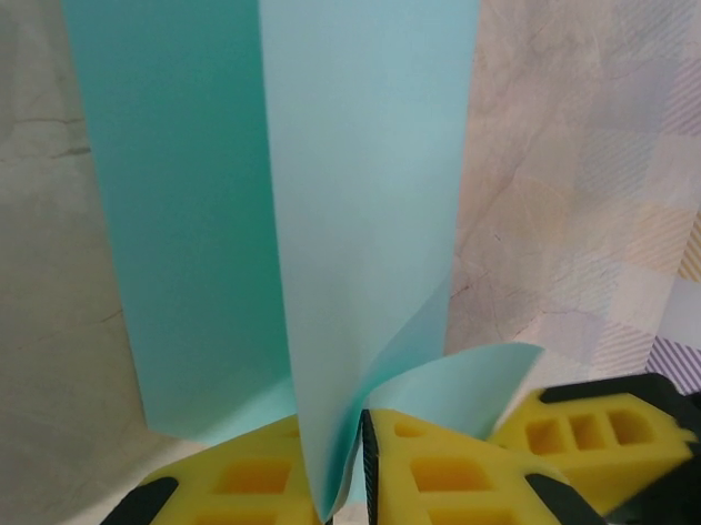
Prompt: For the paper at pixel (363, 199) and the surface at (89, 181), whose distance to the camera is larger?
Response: The paper at pixel (363, 199)

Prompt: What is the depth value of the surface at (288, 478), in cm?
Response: 6.4 cm

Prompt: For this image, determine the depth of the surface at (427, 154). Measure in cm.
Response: 11.7 cm

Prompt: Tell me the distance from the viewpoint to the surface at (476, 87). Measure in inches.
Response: 5.0 in

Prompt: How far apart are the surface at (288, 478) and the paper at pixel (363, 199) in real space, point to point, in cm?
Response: 6.1 cm

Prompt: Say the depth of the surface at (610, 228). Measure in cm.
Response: 26.5 cm

